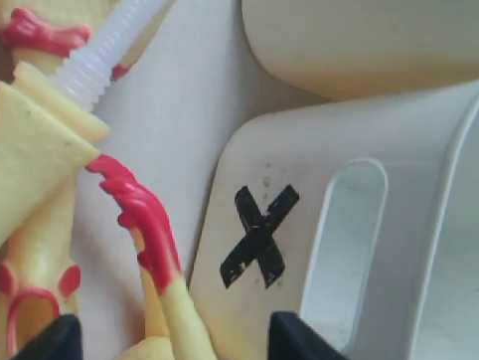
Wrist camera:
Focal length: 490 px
Reading the image line by line, starting at the top like a page of text, which of the white ribbed tube or the red feet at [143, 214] comes earlier?
the white ribbed tube
Which half, top or bottom, does the white ribbed tube occupy after the frame is given a three-quarter turn anticlockwise?
top
If the image is split into two equal columns numbered 0 and 1 from the right, which holds the red feet, column 1 or column 0?
column 1
